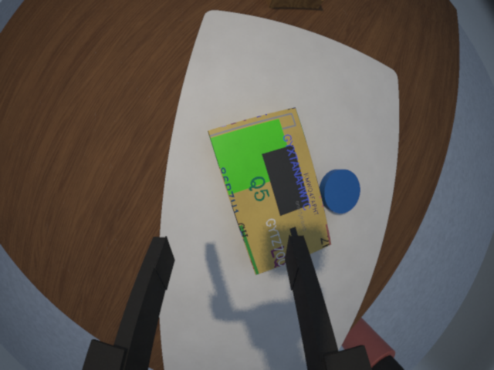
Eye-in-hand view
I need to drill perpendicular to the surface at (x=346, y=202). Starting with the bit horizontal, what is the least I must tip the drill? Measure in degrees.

90

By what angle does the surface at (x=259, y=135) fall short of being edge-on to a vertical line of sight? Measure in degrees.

90

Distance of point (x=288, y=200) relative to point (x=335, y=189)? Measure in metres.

0.06

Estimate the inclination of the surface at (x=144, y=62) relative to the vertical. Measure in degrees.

90

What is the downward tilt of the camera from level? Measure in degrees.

81

